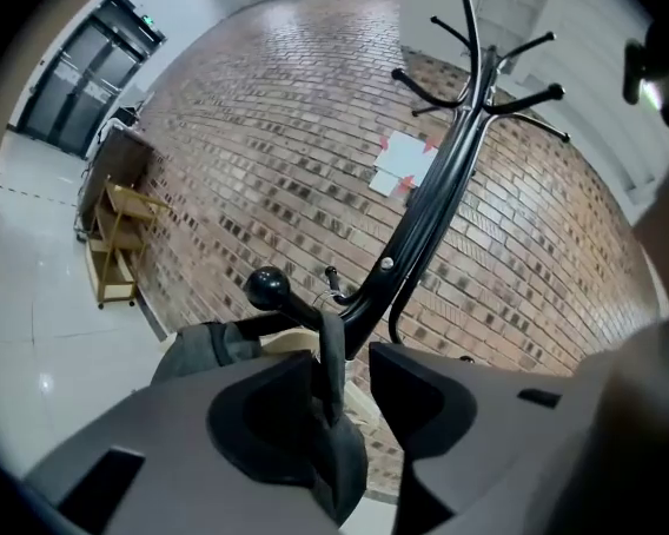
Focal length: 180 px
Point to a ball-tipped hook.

column 269, row 289

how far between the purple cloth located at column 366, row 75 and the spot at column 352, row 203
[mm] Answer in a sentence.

I don't see a purple cloth.

